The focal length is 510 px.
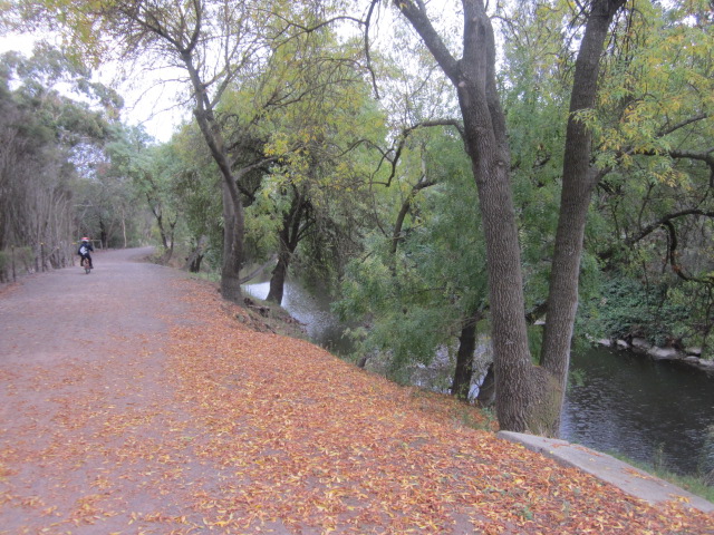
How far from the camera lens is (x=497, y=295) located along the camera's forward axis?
6750 millimetres

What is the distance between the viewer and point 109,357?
830cm

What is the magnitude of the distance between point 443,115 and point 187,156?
11.0 meters

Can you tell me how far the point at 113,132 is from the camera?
30.0 meters

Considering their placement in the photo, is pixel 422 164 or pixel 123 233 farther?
pixel 123 233

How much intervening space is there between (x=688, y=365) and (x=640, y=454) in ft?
30.4

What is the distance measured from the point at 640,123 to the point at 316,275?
576 inches

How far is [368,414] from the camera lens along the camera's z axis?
20.6 ft

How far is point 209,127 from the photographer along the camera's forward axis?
1277cm

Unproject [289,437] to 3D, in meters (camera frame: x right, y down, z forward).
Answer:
(-0.69, 1.73, 5.16)

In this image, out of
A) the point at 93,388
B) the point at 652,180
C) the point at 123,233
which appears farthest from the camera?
the point at 123,233

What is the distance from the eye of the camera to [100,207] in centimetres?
4475

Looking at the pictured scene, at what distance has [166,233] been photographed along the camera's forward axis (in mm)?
37281

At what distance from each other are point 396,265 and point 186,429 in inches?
274

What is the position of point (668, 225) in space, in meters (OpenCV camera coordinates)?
(5.79, -0.78, 9.41)

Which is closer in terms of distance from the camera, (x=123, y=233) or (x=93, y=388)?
(x=93, y=388)

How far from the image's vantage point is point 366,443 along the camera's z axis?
16.5 feet

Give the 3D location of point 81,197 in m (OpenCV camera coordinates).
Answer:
(-20.82, -5.28, 38.34)

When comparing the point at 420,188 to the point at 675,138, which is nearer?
the point at 675,138

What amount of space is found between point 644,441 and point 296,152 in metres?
10.7

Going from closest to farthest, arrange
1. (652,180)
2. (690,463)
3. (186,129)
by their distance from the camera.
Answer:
(652,180), (690,463), (186,129)

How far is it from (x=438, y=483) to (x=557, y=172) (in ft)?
22.5

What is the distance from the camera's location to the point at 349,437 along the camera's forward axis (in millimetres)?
5223
